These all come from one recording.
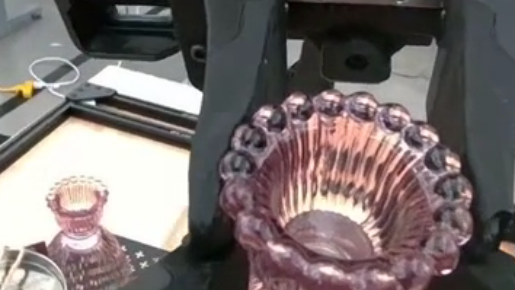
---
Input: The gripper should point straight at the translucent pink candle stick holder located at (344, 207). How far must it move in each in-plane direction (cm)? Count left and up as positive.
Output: [-0.2, 1.1]
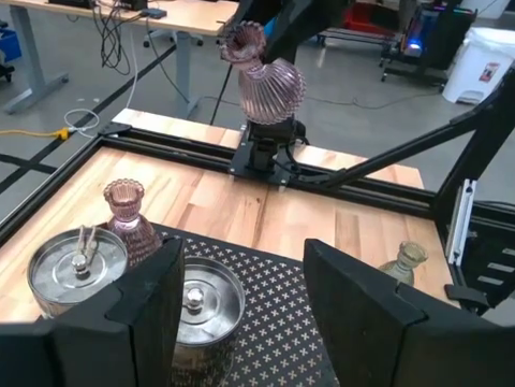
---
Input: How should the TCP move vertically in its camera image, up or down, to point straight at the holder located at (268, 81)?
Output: up
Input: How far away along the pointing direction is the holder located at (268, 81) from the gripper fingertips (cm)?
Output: 21.5
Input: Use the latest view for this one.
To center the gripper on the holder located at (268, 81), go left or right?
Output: right
